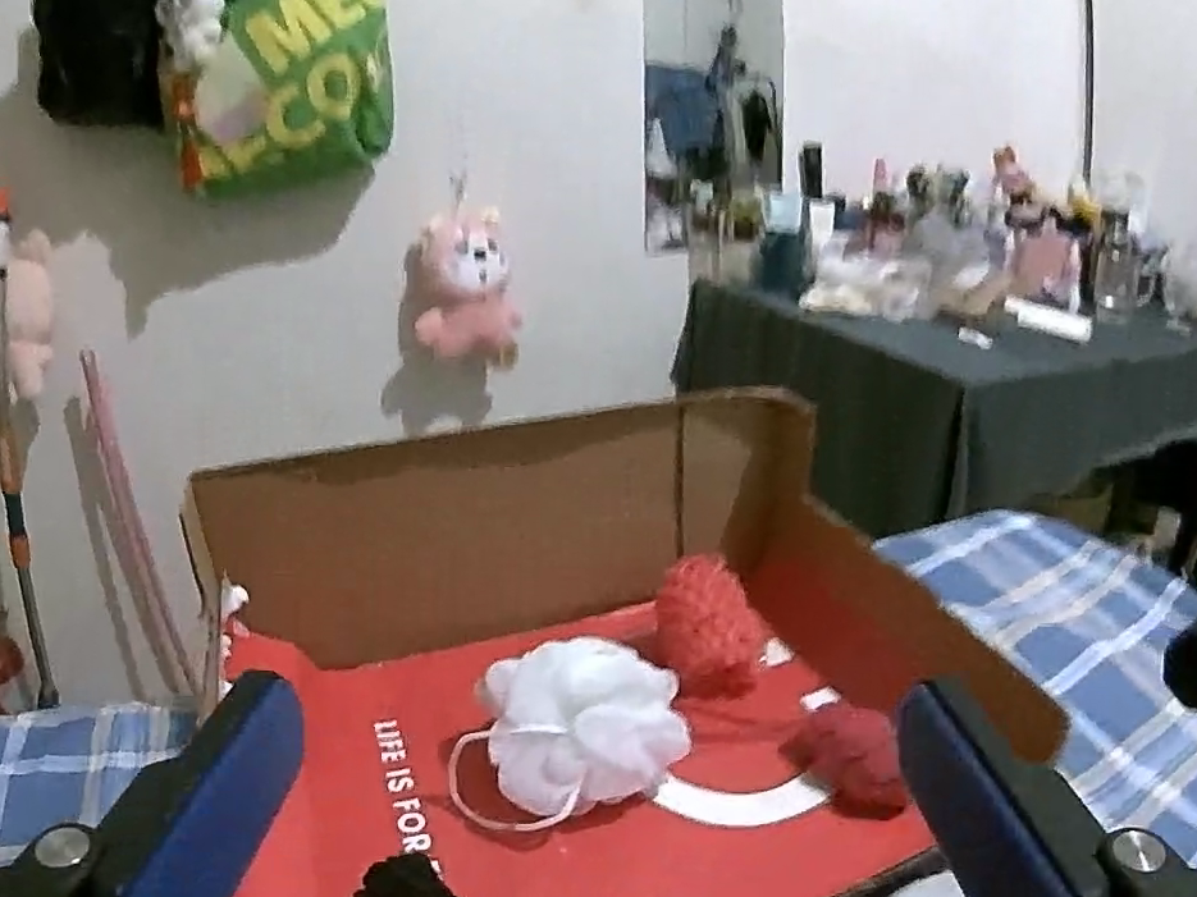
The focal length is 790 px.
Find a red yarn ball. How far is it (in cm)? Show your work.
Location: (712, 637)
Opposite edges: (711, 554), (711, 695)
Span in the image = 695 − 554 = 141 px
True span ≈ 8.0 cm
Depth = focal length × true span / span in the image = 790 × 8.0 / 141 = 44.8 cm
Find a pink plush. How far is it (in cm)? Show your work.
Location: (462, 273)
Opposite edges: (466, 355), (469, 209)
Span in the image = √((469 − 466)² + (355 − 209)²) = 146 px
True span ≈ 23.7 cm
Depth = focal length × true span / span in the image = 790 × 23.7 / 146 = 128.2 cm
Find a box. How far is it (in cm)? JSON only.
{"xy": [462, 539], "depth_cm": 44.7}
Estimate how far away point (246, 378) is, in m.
1.193
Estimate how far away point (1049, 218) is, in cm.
152.1
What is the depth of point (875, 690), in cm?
40.9
